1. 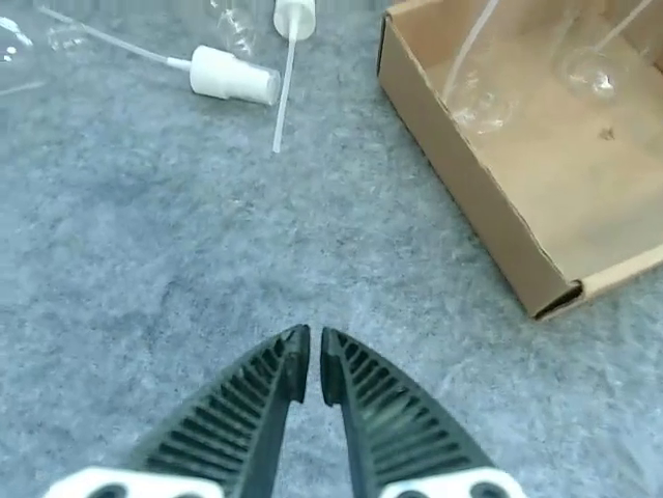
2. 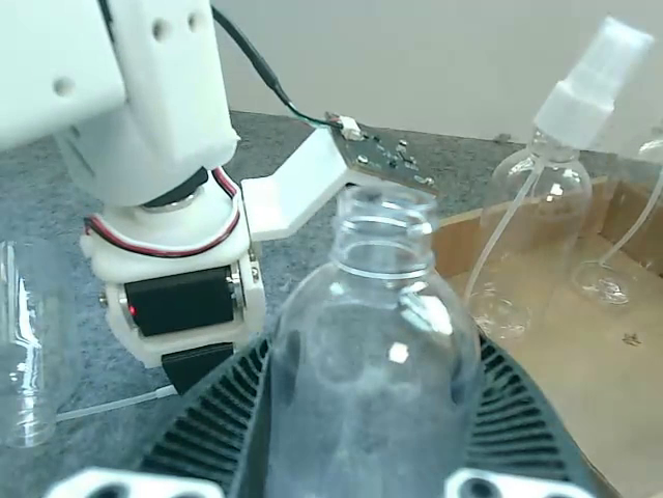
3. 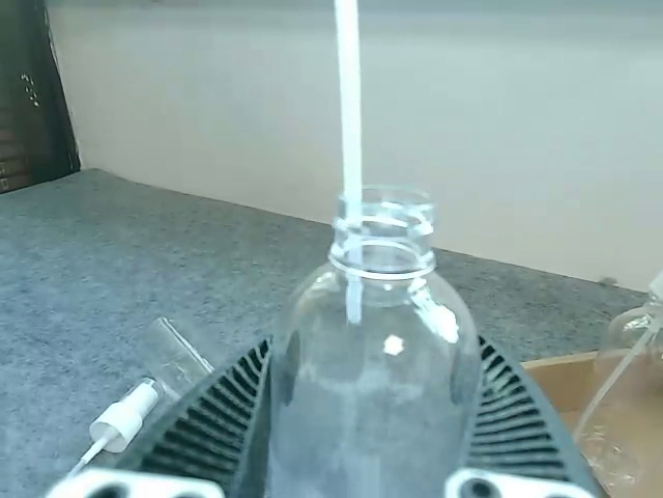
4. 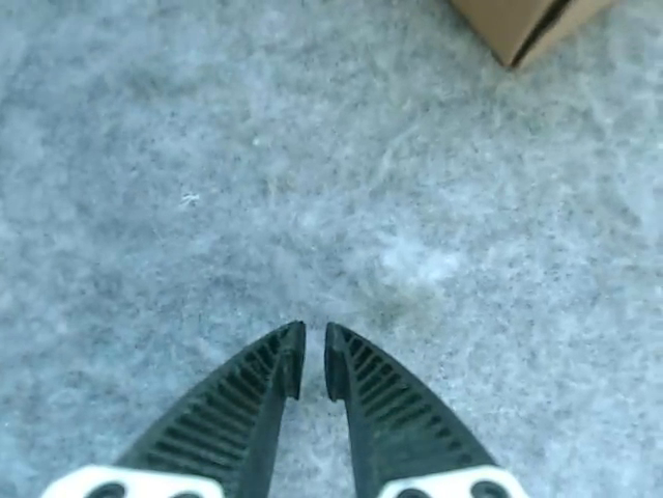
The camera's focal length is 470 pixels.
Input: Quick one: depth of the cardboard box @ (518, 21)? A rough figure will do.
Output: Approximately 13 cm
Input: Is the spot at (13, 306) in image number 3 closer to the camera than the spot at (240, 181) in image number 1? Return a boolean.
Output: False
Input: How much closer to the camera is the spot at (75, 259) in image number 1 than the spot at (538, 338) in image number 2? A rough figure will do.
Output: 4 cm
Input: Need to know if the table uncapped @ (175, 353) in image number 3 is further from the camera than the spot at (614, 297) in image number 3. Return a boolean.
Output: False
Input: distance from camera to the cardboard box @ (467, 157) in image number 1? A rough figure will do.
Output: Approximately 19 cm
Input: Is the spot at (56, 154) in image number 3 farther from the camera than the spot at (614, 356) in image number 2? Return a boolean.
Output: True
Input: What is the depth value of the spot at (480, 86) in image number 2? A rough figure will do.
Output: Approximately 40 cm
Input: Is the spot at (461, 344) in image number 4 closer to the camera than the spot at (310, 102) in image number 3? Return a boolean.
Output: True
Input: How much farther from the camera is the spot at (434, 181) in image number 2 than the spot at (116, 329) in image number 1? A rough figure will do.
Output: 17 cm
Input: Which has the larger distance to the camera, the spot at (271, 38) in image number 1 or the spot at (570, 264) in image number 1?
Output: The spot at (271, 38) in image number 1
